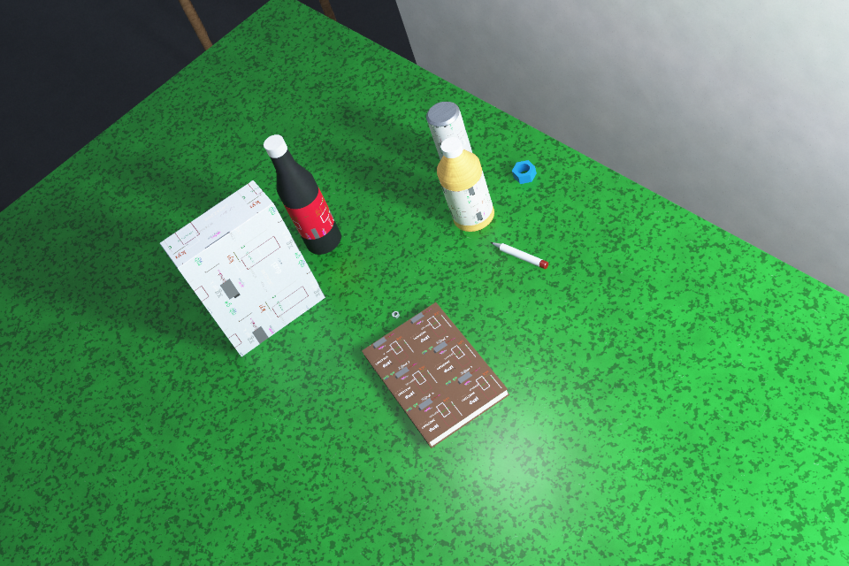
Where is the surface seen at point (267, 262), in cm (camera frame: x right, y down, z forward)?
(-22.7, -3.0, 148.9)

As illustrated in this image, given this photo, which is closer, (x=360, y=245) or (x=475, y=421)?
(x=475, y=421)

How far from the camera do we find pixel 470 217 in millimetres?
1587

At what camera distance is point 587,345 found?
144.1 cm

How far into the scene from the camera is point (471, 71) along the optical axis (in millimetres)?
2327

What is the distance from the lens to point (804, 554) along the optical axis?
47.35 inches

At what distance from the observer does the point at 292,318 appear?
1592 millimetres

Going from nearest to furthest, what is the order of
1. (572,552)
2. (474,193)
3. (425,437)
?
(572,552), (425,437), (474,193)

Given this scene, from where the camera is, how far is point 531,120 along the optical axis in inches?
89.77

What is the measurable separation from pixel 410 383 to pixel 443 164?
0.327 meters

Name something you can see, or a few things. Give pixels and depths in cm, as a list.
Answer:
- bottle (302, 199): 155.9 cm

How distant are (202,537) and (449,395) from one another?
389 millimetres

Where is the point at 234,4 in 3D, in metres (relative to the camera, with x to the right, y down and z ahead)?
(-0.660, -0.968, 3.593)

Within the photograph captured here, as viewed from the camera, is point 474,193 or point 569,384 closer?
point 569,384

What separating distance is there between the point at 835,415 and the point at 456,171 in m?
0.615

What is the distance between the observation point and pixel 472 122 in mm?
1755

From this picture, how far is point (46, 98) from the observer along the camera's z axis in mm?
3538

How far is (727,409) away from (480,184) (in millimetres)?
488
